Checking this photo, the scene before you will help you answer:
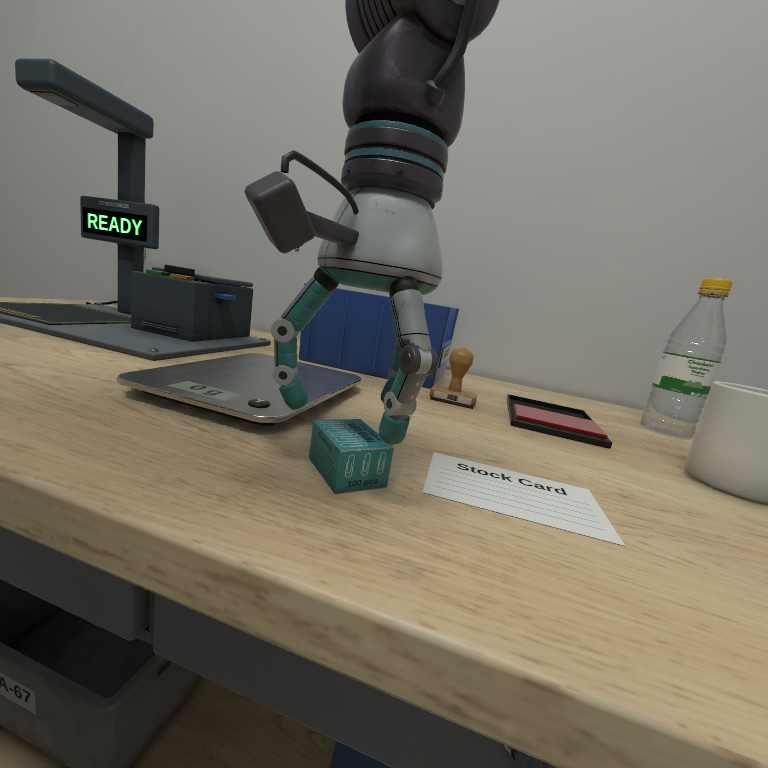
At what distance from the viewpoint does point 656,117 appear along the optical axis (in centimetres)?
61.2

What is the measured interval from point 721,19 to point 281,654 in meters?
0.989

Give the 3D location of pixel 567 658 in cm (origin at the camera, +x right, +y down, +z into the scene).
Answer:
(7.1, 10.7, 14.6)

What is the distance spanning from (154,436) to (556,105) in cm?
79.1

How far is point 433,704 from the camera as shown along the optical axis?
0.495ft

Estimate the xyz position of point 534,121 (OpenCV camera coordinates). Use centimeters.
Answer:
(26.5, -46.3, 66.0)

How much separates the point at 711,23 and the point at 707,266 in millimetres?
362

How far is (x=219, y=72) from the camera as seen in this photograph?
2.637 feet

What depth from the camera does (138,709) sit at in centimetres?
57.8

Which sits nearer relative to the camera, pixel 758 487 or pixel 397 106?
pixel 397 106

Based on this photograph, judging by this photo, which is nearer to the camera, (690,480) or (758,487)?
(758,487)

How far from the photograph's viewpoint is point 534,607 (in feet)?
0.554

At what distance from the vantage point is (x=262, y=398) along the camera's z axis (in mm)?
338

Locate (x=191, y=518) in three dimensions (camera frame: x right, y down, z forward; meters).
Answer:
(-0.098, 0.068, 0.190)

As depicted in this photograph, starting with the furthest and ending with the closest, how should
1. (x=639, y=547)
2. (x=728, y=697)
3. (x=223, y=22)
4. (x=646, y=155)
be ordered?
(x=223, y=22) > (x=646, y=155) > (x=639, y=547) > (x=728, y=697)

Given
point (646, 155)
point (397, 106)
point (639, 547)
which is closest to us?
point (397, 106)

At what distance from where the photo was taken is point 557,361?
71.7 cm

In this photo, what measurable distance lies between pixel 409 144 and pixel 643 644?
253 millimetres

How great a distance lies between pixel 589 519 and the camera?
0.835 ft

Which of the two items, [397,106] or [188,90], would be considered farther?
[188,90]

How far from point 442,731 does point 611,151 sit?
811 mm

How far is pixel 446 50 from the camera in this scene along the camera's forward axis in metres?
0.188

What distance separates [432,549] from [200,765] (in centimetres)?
74.4
